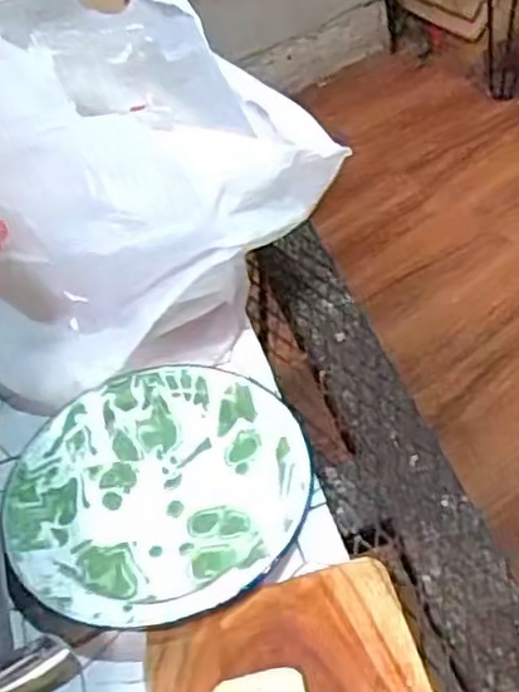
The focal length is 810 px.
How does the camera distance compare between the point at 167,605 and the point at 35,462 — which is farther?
the point at 35,462

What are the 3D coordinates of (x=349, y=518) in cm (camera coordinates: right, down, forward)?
(6.7, 12.6, 59.2)

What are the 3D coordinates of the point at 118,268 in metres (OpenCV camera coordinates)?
(-0.108, -0.060, 0.630)

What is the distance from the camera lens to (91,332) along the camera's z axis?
0.676 metres

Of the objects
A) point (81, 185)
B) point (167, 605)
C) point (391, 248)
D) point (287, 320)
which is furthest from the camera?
point (391, 248)

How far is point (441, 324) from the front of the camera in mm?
1728

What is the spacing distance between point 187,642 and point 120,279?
0.908ft

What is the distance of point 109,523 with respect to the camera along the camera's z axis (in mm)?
591

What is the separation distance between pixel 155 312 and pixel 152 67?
0.935 feet

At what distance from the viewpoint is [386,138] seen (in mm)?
2186

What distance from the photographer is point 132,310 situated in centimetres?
65.1

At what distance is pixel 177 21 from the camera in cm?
75.8

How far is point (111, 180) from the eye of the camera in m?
0.619

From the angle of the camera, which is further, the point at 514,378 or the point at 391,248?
the point at 391,248

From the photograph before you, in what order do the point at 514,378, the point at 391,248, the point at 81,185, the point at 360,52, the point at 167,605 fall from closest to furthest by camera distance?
the point at 167,605
the point at 81,185
the point at 514,378
the point at 391,248
the point at 360,52

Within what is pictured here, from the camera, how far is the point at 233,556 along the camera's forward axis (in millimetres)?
560

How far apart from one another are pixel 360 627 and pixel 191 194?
12.41 inches

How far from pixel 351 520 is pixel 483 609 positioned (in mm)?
111

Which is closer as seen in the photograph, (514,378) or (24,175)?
(24,175)

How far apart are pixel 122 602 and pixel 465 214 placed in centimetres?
162.8

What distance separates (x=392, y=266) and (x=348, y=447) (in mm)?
1284

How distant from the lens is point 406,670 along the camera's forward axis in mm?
489

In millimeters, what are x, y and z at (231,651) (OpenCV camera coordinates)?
(-17, 187, 501)
